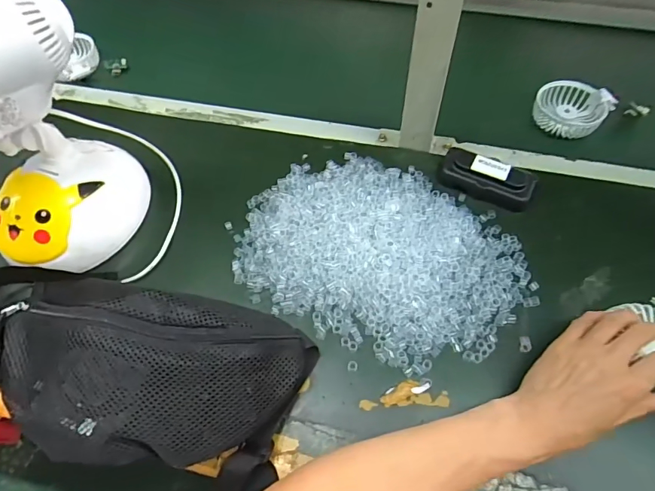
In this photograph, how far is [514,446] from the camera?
0.335 meters

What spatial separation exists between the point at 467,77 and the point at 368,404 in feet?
2.673

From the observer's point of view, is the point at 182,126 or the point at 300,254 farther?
the point at 182,126

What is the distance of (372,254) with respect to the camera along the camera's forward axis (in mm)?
449

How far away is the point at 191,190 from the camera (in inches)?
20.74

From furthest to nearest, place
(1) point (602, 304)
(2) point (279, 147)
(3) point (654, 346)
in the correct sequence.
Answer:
1. (2) point (279, 147)
2. (1) point (602, 304)
3. (3) point (654, 346)

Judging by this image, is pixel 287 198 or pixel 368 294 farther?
pixel 287 198

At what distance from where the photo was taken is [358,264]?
447 mm

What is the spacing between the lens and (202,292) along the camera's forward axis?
0.460 metres

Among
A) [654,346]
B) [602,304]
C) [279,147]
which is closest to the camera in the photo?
[654,346]

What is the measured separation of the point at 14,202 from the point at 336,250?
1.116ft

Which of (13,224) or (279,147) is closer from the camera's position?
(13,224)

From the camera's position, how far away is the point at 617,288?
438 millimetres

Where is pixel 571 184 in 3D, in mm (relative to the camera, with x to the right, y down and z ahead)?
(287, -72, 508)

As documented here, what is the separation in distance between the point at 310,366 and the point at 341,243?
0.130m

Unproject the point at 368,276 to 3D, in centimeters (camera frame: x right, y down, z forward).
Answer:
(4.2, 3.2, 44.1)

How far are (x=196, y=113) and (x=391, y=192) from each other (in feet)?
1.016

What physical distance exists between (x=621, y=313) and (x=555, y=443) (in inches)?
4.99

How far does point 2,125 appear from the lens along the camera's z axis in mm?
368

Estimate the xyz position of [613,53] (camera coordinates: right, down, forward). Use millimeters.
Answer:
(437, -293, 660)

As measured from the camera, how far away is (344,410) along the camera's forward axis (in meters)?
0.398

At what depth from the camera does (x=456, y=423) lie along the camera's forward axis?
13.81 inches

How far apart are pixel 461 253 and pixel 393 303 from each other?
0.315ft
